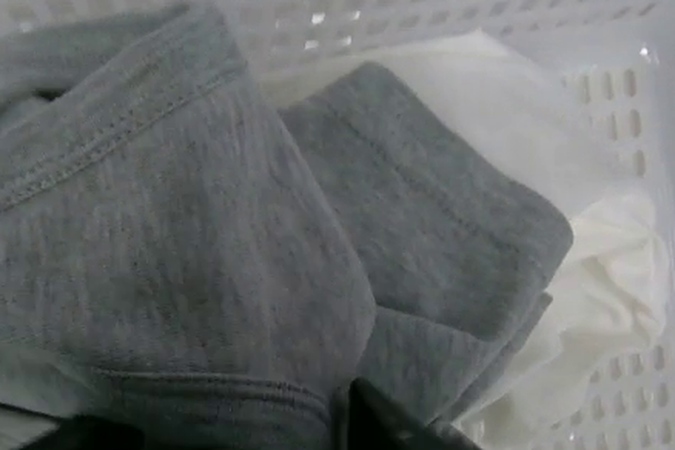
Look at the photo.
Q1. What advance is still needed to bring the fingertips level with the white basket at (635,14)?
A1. Estimated 13.7 cm.

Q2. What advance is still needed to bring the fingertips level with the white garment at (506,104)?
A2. Estimated 11.0 cm.

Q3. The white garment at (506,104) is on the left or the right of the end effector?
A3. The white garment at (506,104)? right.

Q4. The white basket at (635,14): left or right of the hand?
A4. Right, I think.

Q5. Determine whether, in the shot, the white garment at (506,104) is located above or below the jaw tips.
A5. The white garment at (506,104) appears above the jaw tips in the shot.

